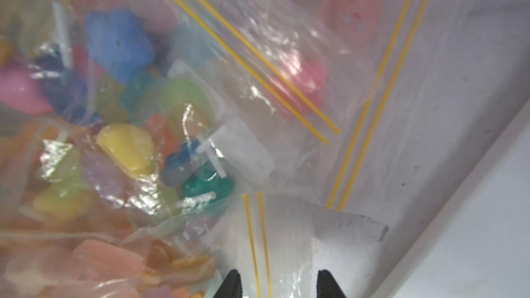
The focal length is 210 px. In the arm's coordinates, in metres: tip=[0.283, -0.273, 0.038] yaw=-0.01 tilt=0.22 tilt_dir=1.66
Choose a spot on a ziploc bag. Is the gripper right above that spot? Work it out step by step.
Ziploc bag: pixel (116, 292)
Spot straight below the gripper: (283, 256)
Offset right in the picture ~ -0.070 m
Offset up in the picture ~ -0.001 m
Picture right, in the arm's axes = (cos(yaw), sin(yaw)) = (cos(-0.01), sin(-0.01)) = (1.000, -0.010)
Picture up, in the arm's axes = (-sin(yaw), cos(yaw)) = (0.010, 1.000)
Move = offset right * picture right + offset up * picture up = -0.070 * (1.000, -0.010) + (-0.001) * (0.010, 1.000) = (-0.070, 0.000) m
Goal = tip + move = (0.283, -0.273) + (-0.070, 0.000) = (0.213, -0.273) m
Length of the move = sqrt((-0.070)**2 + 0.000**2) = 0.070 m
Lined up (within 0.02 m)? 0.070 >= 0.02, so no
